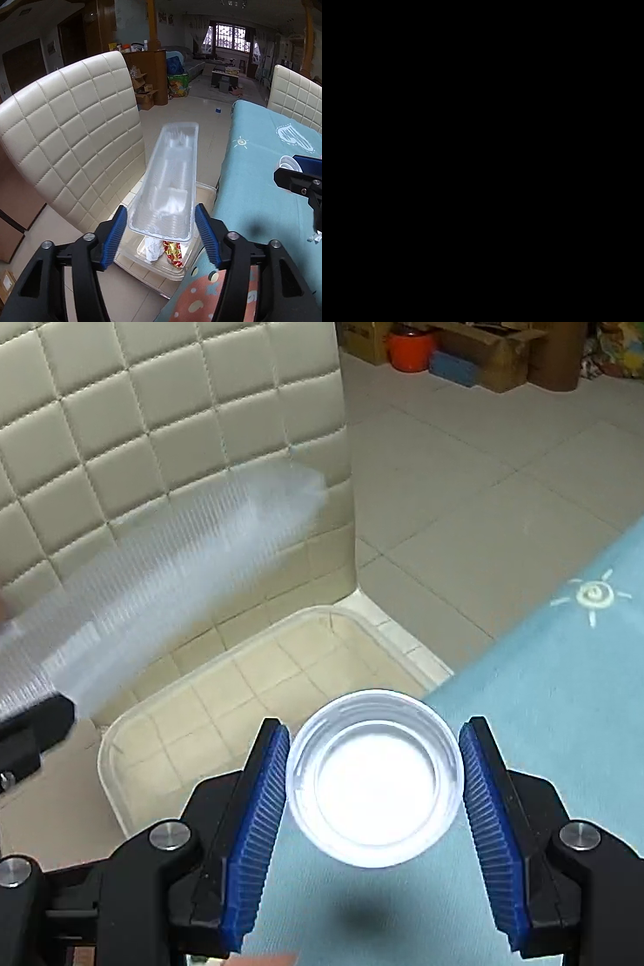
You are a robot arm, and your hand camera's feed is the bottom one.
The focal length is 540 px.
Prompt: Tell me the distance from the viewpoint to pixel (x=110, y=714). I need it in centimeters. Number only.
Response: 60.7

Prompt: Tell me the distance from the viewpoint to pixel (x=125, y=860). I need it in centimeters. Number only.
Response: 7.2

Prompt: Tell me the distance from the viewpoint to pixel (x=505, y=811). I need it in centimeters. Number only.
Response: 8.1

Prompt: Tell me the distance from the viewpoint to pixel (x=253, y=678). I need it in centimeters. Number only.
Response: 50.5

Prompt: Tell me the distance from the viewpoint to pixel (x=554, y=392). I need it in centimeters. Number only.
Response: 189.0

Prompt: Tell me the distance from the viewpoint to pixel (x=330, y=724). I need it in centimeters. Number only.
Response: 13.0

